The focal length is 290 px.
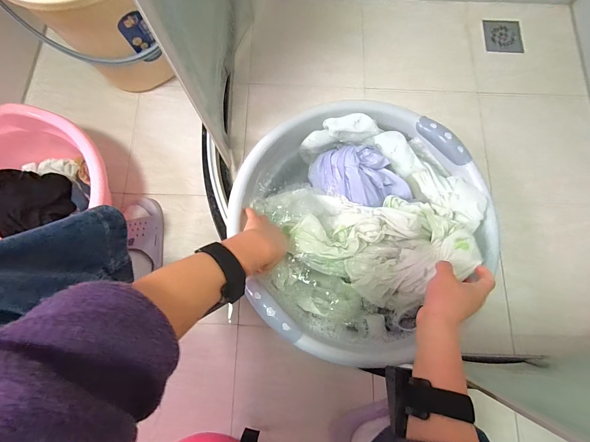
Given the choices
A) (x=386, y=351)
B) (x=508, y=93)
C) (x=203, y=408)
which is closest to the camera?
(x=386, y=351)

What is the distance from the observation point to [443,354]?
309 millimetres

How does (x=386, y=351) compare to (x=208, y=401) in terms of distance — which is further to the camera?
(x=208, y=401)

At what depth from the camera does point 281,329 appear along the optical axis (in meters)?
0.43

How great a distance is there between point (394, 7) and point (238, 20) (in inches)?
17.62

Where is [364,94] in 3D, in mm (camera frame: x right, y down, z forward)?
(179, -328, 755)

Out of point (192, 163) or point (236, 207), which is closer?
point (236, 207)

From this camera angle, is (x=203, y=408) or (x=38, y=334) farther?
(x=203, y=408)

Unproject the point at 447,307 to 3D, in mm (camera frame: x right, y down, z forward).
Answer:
(172, 98, 327)

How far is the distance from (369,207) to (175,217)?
0.46m

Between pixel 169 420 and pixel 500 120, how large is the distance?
3.424 feet

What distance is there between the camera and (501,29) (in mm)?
814

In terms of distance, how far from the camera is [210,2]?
0.73 meters

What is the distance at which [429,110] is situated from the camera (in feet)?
2.48

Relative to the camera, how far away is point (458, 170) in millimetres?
521

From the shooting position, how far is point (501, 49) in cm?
80.3

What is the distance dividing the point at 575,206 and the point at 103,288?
92.1cm

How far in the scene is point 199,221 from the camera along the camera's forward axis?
689 mm

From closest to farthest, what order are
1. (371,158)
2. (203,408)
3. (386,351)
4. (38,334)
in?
(38,334), (386,351), (371,158), (203,408)

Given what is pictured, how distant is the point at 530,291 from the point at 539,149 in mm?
336

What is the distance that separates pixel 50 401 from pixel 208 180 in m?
0.52

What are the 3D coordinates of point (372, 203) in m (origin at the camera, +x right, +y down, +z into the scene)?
(0.137, -0.031, 0.512)

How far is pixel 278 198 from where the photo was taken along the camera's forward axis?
1.810 feet
